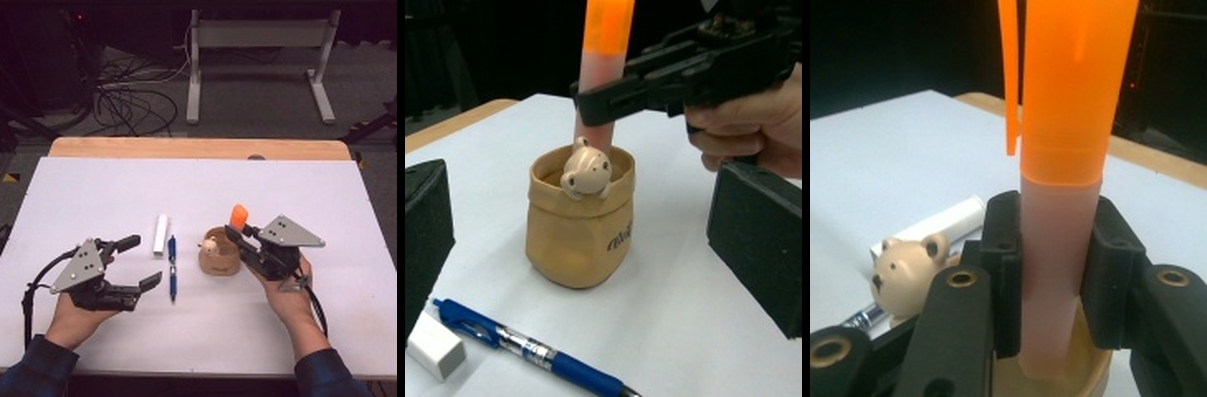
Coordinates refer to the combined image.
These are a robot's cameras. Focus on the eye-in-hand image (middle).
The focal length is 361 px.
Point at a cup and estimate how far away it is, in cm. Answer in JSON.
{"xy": [581, 237], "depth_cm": 23.1}
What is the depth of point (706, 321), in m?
0.227
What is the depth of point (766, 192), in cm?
8.7
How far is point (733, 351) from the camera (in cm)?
20.8
